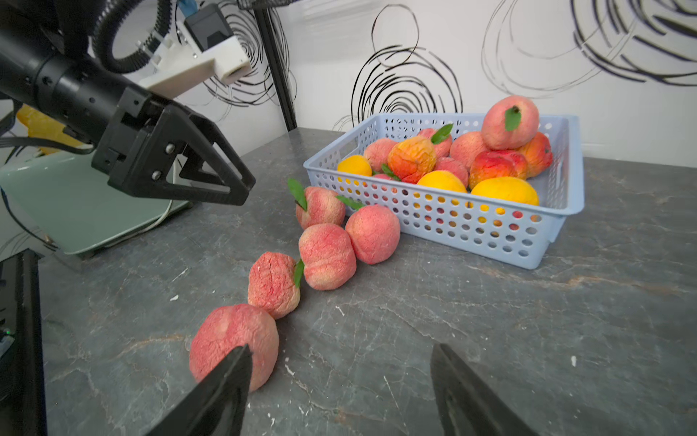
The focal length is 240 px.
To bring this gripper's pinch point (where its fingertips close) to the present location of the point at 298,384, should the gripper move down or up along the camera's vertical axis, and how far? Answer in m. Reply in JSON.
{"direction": "down", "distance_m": 0.093}

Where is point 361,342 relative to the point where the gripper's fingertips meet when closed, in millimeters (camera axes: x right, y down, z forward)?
(20, 66, 148)

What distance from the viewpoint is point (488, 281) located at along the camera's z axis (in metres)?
0.270

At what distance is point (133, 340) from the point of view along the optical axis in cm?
29.2

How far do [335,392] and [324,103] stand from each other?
2.511 feet

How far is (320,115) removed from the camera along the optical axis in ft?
2.735

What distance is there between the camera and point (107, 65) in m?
0.185

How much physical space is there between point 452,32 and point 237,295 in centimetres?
60.9

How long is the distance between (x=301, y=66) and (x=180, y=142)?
2.386 feet

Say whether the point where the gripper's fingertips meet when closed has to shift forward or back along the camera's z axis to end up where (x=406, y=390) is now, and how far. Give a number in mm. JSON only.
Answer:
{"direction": "forward", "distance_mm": 110}

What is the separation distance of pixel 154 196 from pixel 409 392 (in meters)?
0.248

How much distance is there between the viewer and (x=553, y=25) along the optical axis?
412 mm

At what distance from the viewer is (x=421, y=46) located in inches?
21.63

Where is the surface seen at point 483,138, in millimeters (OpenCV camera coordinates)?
(215, -110, 367)

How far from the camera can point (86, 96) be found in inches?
7.11

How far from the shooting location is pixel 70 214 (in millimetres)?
408

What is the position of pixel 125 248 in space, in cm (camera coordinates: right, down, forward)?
(-40.1, 5.5, 45.3)

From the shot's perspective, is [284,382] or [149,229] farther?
[149,229]

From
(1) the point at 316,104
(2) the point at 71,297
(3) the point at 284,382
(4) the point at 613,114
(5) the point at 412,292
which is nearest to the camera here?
(3) the point at 284,382

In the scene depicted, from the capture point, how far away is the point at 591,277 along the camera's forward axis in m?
0.253

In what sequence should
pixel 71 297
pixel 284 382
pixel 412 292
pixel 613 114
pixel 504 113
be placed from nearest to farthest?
pixel 284 382 → pixel 412 292 → pixel 504 113 → pixel 71 297 → pixel 613 114

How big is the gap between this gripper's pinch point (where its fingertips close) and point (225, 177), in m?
0.162

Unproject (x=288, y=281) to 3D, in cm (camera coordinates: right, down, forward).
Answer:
(-5.8, 6.6, 26.6)

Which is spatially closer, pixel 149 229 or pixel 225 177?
pixel 225 177

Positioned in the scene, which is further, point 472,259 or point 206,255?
point 206,255

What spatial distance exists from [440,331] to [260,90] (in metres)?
0.843

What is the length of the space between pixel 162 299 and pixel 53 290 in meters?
0.227
